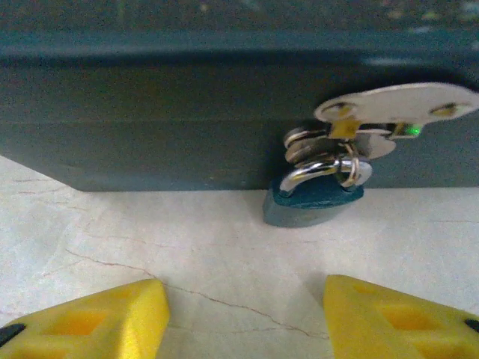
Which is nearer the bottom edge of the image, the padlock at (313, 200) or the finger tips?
The finger tips are closer to the bottom edge than the padlock at (313, 200).
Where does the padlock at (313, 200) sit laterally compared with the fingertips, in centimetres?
That's 1.8 cm to the right.
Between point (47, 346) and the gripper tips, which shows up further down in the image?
Point (47, 346) is further down in the image.
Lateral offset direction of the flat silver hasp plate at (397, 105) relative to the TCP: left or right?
right
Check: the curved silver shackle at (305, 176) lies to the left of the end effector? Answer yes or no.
No
